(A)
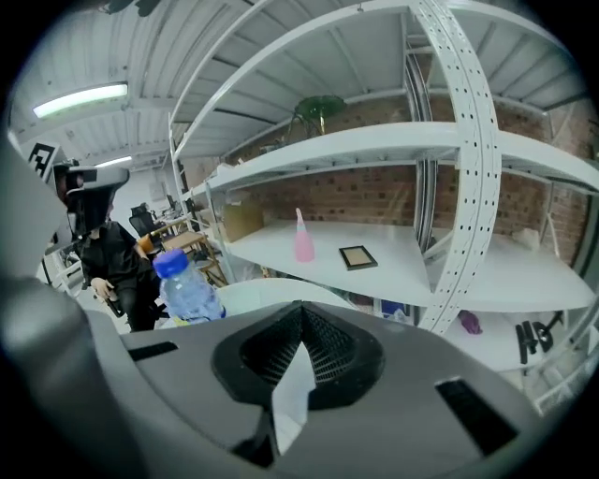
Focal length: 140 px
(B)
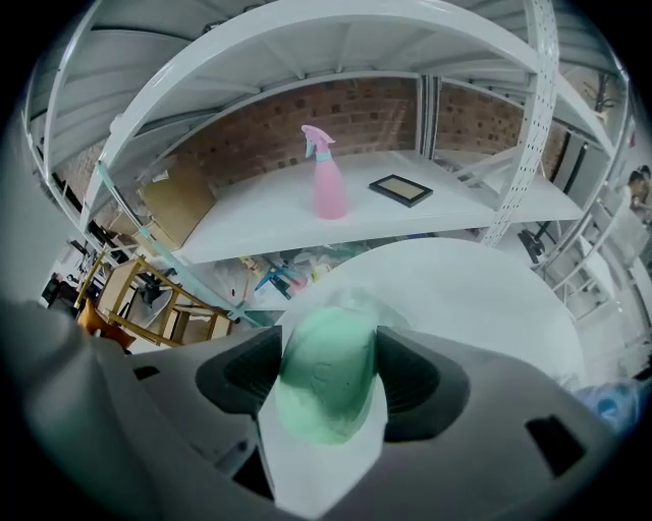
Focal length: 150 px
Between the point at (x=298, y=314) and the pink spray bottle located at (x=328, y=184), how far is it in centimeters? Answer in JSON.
{"result_cm": 27.0}
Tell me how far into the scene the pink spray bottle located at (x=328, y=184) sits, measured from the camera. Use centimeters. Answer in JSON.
{"result_cm": 31.8}
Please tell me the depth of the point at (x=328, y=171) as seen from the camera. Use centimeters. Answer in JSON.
{"result_cm": 30.1}
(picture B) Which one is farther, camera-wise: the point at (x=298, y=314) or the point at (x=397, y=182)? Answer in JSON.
{"result": "point at (x=397, y=182)"}
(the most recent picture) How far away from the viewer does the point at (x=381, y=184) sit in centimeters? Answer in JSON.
{"result_cm": 42.5}
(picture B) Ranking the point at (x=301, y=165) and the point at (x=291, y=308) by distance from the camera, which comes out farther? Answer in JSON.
{"result": "point at (x=301, y=165)"}
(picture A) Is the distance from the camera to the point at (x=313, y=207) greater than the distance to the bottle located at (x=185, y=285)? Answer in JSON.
{"result": true}
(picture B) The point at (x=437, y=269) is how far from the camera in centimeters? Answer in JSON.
{"result_cm": 18.7}
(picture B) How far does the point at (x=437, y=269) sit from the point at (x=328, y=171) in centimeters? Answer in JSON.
{"result_cm": 27.4}
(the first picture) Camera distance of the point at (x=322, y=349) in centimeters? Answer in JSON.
{"result_cm": 8.3}
